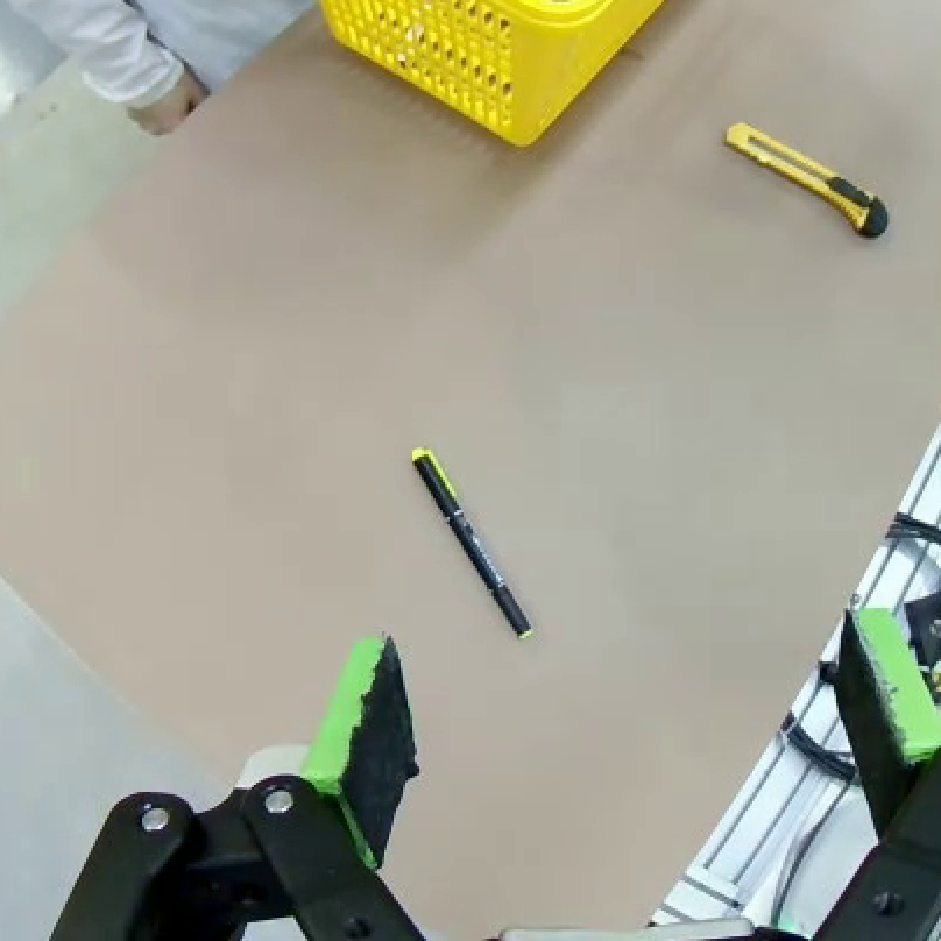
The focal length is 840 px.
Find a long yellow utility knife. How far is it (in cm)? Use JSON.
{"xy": [858, 206], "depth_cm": 62.4}
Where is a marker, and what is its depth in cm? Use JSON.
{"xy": [429, 469], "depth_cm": 51.8}
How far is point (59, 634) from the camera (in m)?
0.461
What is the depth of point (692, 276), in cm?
59.6
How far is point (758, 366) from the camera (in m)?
0.583
